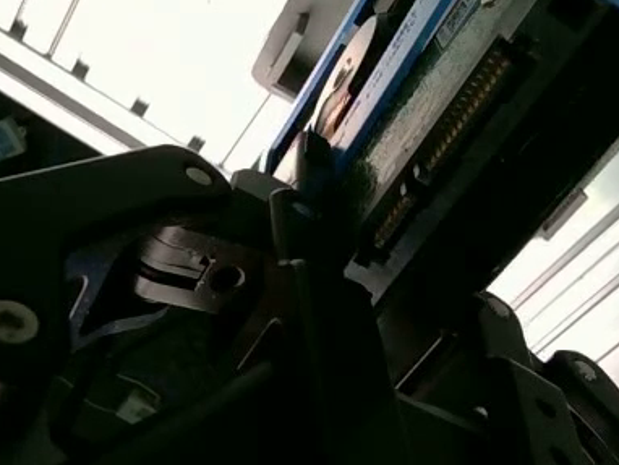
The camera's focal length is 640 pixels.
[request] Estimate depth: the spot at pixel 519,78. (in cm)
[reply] 11.1
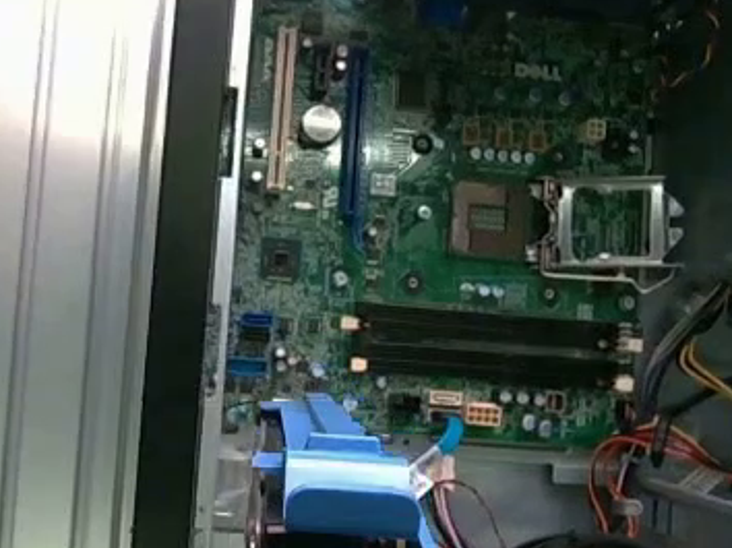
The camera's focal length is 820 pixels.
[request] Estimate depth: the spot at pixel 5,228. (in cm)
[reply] 42.6
